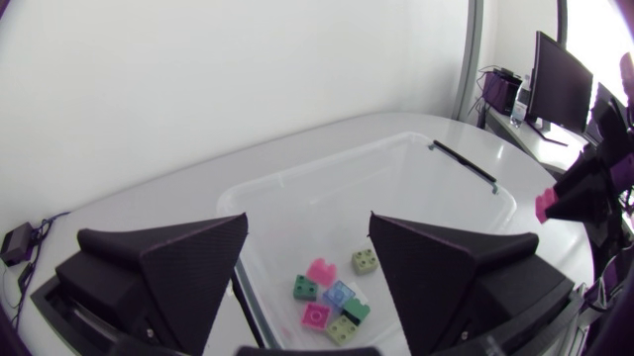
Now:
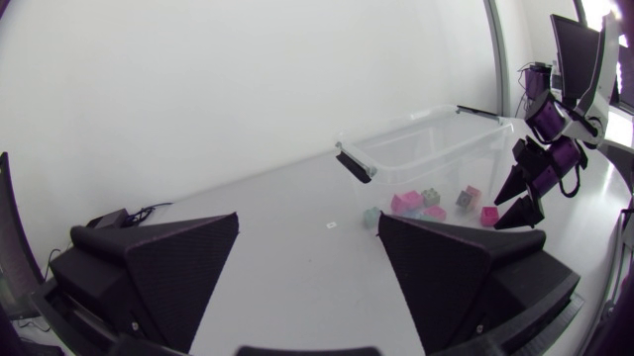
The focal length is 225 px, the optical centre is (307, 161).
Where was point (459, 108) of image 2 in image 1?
[433, 143]
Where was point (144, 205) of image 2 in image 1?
[45, 216]
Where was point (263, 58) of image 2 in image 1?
[161, 25]
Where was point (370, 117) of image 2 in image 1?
[299, 106]
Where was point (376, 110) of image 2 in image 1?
[307, 97]
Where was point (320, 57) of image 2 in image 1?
[240, 24]
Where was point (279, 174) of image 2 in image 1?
[177, 181]
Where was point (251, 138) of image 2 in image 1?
[141, 134]
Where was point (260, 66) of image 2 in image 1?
[155, 36]
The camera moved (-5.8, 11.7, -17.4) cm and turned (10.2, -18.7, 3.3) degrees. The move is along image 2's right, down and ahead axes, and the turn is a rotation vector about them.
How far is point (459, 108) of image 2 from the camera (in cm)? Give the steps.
In image 1: (433, 143)
Lens distortion: too large to triangulate
Depth by eye: about 37.3 cm
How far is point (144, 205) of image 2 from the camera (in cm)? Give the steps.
In image 1: (45, 216)
Lens distortion: too large to triangulate
Depth by eye: about 68.9 cm
